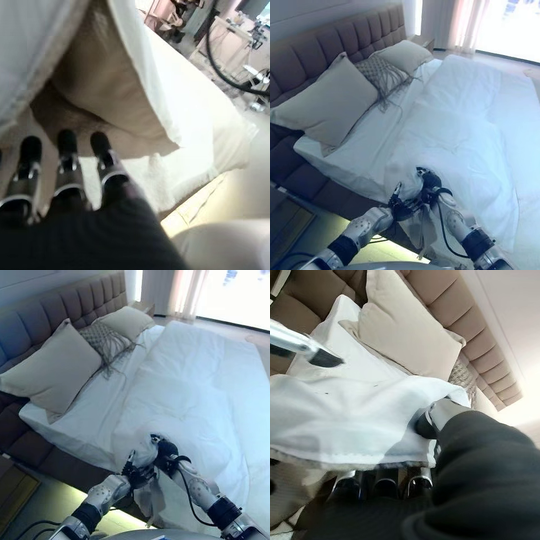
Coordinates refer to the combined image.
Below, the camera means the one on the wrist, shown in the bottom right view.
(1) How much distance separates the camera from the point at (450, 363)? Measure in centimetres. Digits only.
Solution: 102.4
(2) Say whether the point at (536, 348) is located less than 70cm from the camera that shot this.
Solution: no
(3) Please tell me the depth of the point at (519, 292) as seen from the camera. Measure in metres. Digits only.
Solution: 1.119
